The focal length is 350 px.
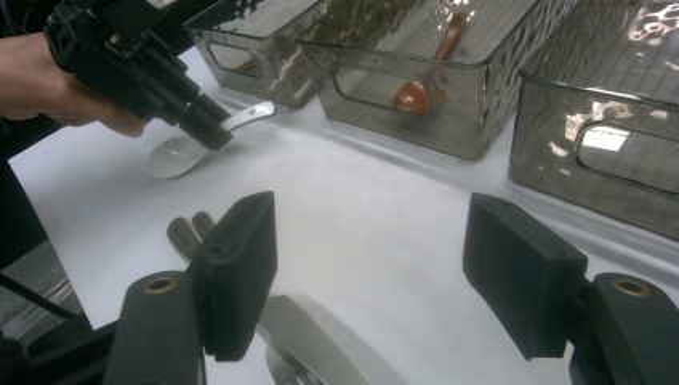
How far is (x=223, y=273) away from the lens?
0.218 feet

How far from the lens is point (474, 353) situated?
167mm

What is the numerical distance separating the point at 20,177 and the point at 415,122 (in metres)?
0.455

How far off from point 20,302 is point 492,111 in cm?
154.8

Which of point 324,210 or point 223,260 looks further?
point 324,210

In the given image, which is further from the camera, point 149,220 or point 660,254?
point 149,220

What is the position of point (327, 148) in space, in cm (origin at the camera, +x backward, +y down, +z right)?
(-29.7, -3.7, -1.0)

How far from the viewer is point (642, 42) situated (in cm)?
27.8

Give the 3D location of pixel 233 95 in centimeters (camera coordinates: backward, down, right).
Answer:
(-40.2, -11.2, -12.3)

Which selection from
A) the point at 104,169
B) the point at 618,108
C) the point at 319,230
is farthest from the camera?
the point at 104,169

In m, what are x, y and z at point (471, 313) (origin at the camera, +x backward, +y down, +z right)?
(-0.180, 0.063, 0.069)

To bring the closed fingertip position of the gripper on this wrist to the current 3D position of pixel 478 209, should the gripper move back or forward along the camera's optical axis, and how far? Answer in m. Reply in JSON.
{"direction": "back", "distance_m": 0.021}

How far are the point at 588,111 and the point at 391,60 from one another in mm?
113

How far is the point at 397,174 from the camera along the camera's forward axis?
256 millimetres

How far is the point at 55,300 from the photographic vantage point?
110.0 cm

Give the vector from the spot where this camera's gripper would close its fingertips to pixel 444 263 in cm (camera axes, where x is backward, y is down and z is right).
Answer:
(-8.9, 3.5, 5.2)

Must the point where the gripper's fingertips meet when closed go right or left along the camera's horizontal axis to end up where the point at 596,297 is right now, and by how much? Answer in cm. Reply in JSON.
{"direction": "right", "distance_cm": 3.8}

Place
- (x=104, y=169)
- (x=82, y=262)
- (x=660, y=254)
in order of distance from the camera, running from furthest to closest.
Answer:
(x=104, y=169), (x=82, y=262), (x=660, y=254)

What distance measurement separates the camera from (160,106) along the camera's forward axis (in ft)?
0.864

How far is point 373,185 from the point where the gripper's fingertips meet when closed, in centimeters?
14.4

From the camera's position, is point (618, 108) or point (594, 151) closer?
point (618, 108)

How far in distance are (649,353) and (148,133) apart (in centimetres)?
44.1

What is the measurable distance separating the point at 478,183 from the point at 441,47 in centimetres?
16.5

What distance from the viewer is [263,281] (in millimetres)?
86

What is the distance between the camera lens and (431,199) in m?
0.234

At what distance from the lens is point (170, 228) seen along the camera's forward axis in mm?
277

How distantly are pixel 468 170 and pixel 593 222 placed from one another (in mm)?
77
